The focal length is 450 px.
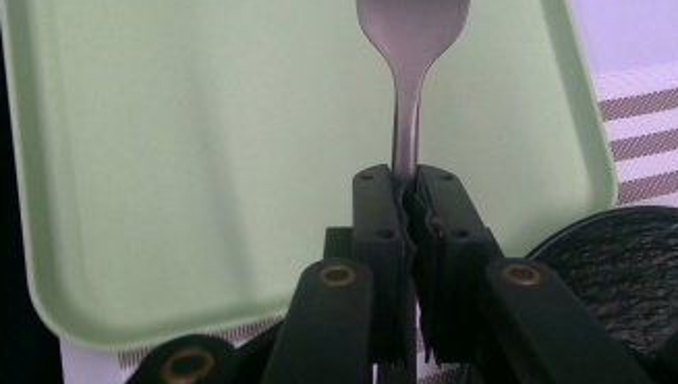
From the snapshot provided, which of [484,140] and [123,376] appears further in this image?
[484,140]

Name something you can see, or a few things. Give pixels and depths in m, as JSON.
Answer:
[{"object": "pale green tray", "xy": [183, 113], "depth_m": 0.212}, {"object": "dark metal fork", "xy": [413, 23], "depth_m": 0.087}, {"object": "round black plate", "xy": [674, 268], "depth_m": 0.212}]

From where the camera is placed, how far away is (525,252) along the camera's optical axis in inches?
8.64

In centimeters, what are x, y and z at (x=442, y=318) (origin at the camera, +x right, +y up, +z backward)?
(1.8, -2.2, -7.8)

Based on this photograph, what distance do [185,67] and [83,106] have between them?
48 mm

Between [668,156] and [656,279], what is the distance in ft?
0.239

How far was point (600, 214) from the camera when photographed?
0.669 ft

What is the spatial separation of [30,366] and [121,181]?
86mm

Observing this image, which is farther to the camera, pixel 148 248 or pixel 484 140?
pixel 484 140

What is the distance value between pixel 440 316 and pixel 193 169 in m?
0.160

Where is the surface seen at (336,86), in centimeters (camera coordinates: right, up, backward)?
(-0.1, 5.2, -22.2)

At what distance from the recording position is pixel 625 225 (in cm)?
20.6

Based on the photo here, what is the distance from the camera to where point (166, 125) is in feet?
0.692

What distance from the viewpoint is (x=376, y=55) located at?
0.741 feet

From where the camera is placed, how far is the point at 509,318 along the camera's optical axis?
62 mm

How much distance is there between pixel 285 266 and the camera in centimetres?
20.9

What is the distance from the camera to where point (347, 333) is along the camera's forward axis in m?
0.060
